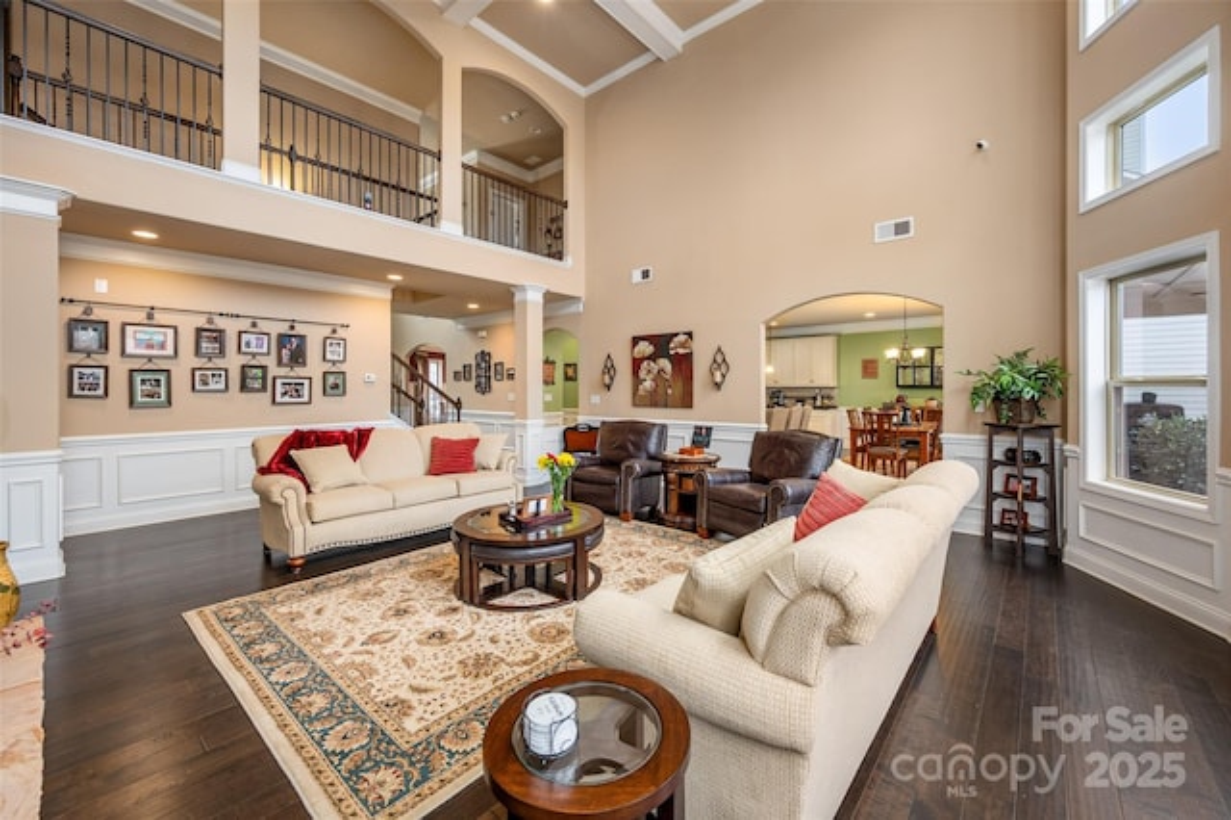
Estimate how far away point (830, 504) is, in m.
2.16
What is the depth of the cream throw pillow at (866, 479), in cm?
272.0
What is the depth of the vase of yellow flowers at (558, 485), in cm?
348.8
